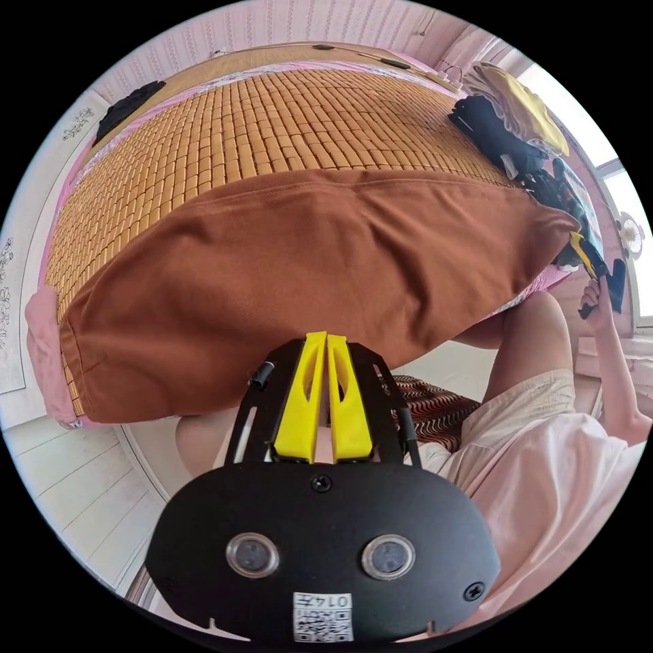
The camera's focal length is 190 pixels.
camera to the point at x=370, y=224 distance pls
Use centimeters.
23.3 centimeters.
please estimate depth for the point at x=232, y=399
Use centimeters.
20.4 centimeters.
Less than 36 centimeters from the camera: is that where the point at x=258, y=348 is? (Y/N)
Y.
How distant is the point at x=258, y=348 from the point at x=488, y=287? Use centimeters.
36.2 centimeters.
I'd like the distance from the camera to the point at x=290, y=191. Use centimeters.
21.4 centimeters.
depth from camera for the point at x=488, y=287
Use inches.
10.0 inches.
